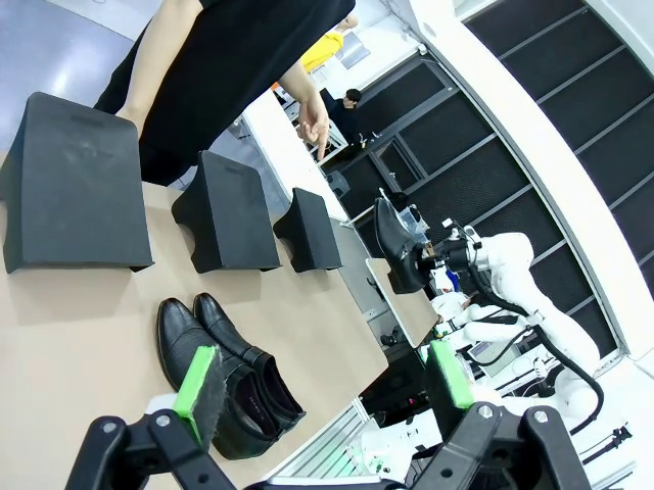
I'd like the distance from the camera to pixel (200, 308). Tell me briefly.
Answer:
Maybe 23.2 inches.
Work out how far pixel (408, 137) is from the camera's viewpoint. Tell me briefly.
Answer:
I'd estimate 188.0 inches.
Which has the larger depth value, pixel (44, 279) or pixel (212, 283)? Tell me briefly.
Answer:
Pixel (212, 283), by depth.
